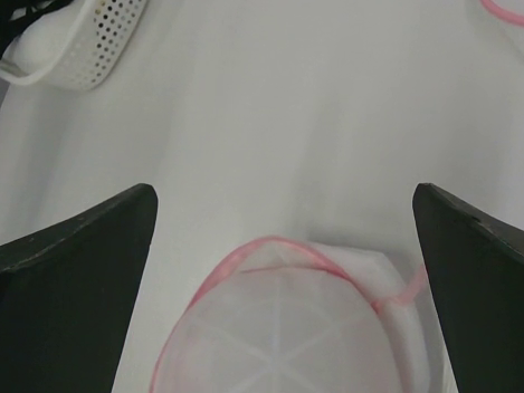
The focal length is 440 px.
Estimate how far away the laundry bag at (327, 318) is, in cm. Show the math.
Actual size ≈ 16.2 cm
Edges: (181, 318), (418, 318)
Size in the image = 418 − 181 = 237 px
Depth = focal length × actual size ÷ size in the image = 440 × 16.2 ÷ 237 = 30.1 cm
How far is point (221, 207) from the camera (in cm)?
42.3
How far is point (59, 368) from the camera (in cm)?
8.8
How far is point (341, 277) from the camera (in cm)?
31.6
